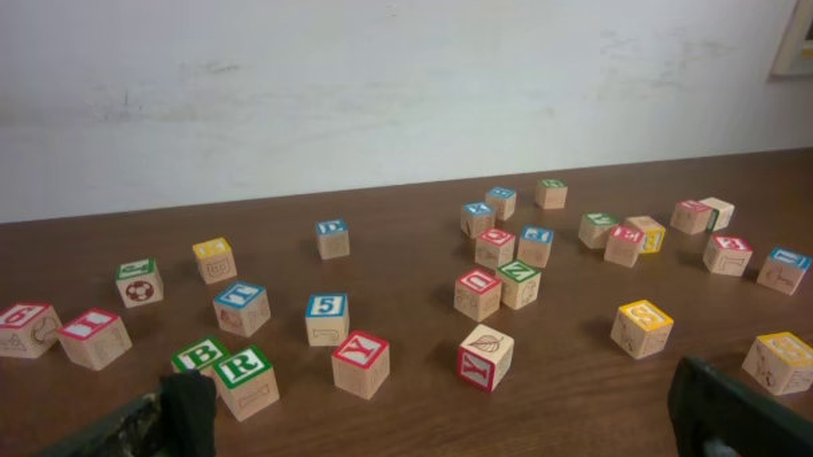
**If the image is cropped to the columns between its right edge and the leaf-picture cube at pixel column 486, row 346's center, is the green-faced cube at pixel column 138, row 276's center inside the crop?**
no

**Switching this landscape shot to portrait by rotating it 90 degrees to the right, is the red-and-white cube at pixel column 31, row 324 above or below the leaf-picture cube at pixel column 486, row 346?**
above

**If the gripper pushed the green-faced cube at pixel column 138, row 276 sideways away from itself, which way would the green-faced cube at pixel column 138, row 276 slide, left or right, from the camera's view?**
left

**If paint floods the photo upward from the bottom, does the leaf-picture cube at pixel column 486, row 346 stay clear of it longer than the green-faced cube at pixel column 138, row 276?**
no

